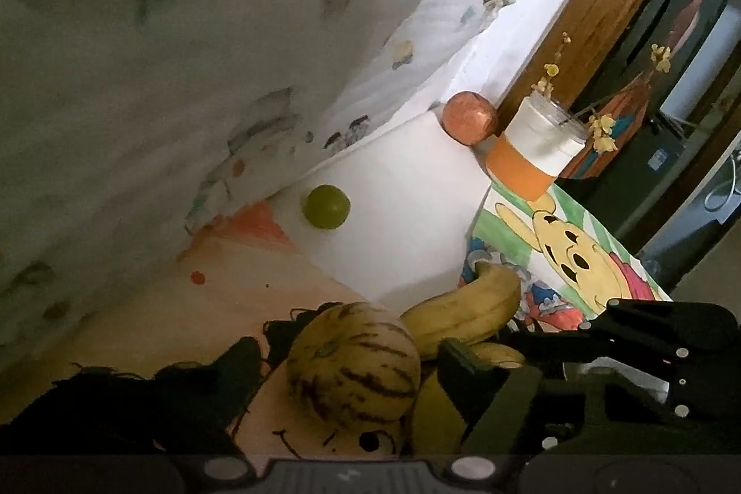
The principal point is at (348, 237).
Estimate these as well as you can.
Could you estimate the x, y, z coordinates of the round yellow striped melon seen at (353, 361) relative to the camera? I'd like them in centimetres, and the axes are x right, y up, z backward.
(0.1, -4.1, -14.4)

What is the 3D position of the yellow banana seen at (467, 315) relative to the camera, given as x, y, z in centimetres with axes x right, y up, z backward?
(6.0, -3.7, -20.8)

